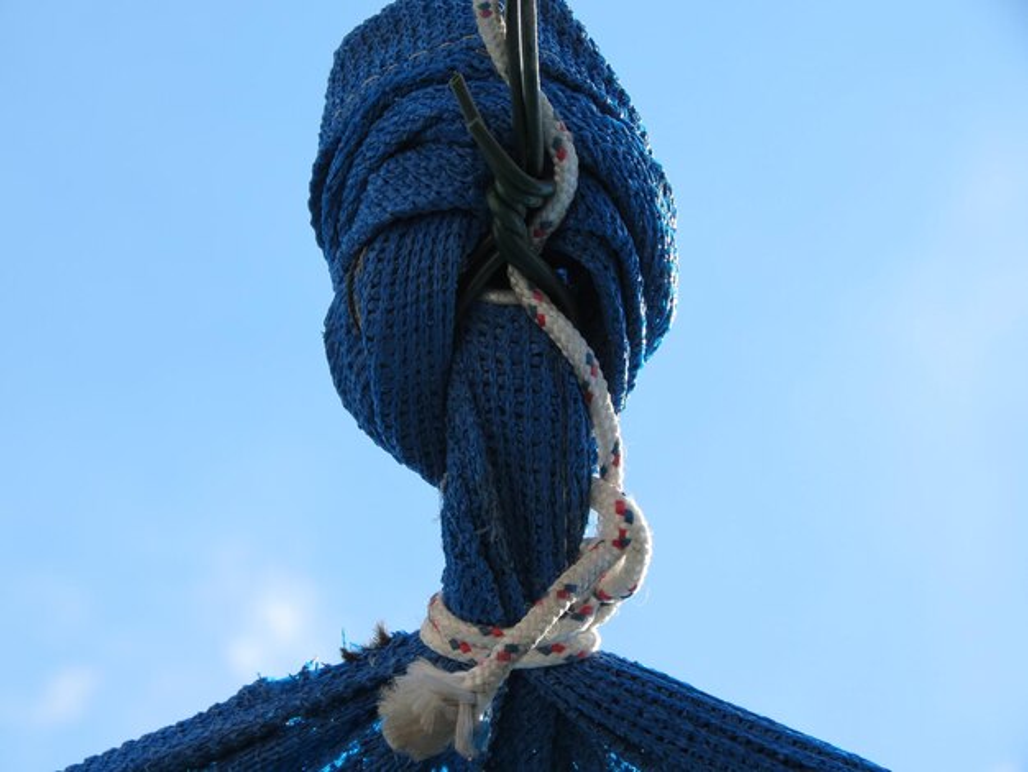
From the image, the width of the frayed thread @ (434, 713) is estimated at 2.2 cm.
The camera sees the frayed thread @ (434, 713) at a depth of 43.6 cm.
